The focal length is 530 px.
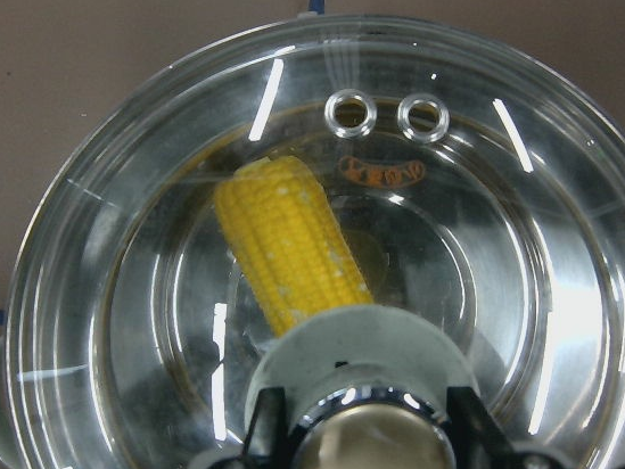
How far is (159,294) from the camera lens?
24.3 centimetres

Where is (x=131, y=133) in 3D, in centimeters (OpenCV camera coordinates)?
(-6.8, -3.8, 20.0)

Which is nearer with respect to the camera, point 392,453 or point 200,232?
point 392,453

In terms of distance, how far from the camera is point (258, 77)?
20.3 cm

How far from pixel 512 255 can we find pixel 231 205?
137 millimetres

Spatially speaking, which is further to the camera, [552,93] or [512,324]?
[512,324]

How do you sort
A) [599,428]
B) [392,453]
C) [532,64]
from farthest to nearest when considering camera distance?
1. [599,428]
2. [532,64]
3. [392,453]

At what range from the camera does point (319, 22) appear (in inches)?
7.71

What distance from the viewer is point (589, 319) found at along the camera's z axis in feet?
0.746

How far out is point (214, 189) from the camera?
0.753ft

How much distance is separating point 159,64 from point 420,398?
25.8 centimetres

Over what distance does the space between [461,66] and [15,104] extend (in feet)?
0.875

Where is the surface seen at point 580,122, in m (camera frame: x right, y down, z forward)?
(0.100, -0.042, 0.196)

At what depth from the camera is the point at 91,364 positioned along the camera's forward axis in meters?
0.213

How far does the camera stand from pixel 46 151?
0.326 m

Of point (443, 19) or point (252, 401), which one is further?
point (443, 19)

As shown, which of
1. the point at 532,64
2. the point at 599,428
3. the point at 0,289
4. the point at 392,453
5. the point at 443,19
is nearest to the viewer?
the point at 392,453

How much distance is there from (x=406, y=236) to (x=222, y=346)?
109 mm

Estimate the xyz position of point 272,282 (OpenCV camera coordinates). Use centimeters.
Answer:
(-1.7, 2.1, 23.2)

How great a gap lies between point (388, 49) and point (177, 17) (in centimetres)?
16.5

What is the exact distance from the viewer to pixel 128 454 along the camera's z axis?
21.8 centimetres

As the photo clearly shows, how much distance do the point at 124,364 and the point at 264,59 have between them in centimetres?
13.9

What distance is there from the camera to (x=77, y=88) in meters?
0.319
